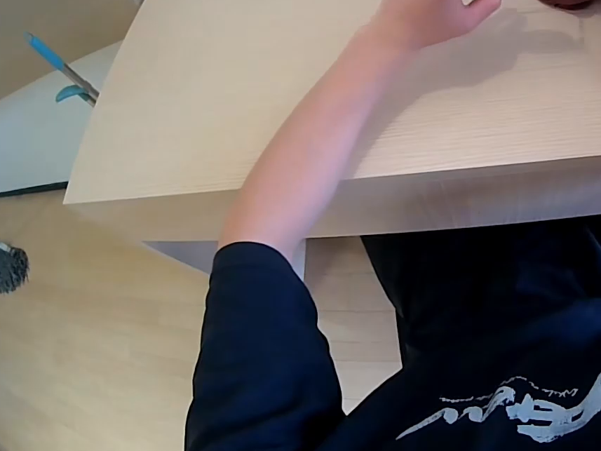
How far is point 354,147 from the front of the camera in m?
0.37

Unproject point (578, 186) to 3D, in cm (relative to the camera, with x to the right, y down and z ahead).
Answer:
(26.1, -3.2, 34.7)

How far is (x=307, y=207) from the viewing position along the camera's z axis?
37.1 centimetres

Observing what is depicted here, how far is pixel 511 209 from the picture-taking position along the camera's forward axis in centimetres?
40.7

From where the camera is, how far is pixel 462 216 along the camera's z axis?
43.1cm

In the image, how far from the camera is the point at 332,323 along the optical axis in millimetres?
1220

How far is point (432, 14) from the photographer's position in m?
0.29

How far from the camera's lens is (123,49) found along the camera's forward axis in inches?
24.54

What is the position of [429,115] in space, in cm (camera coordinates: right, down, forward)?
(11.0, -9.5, 35.2)

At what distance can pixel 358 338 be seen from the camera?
3.957 ft

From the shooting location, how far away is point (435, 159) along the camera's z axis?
1.137 feet
